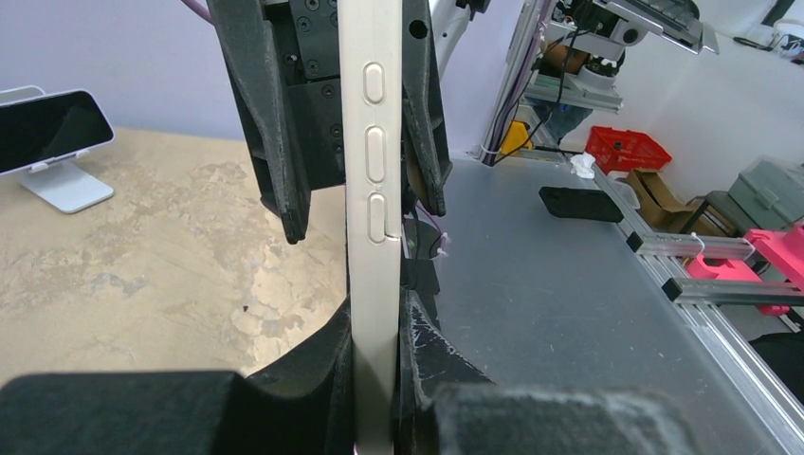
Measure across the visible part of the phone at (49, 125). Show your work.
Real size ≈ 7.7 cm
Endpoints: (42, 97), (58, 159)
Size in the image = √((58 - 42)² + (159 - 97)²) = 64 px
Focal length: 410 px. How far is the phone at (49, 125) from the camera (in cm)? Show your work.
Depth = focal length × real size / size in the image = 410 × 7.7 / 64 = 49.3 cm
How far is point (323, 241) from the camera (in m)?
0.591
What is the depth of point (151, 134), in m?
0.698
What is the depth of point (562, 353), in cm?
51.8
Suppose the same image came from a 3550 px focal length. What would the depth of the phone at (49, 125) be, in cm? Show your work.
Depth = focal length × real size / size in the image = 3550 × 7.7 / 64 = 427.1 cm
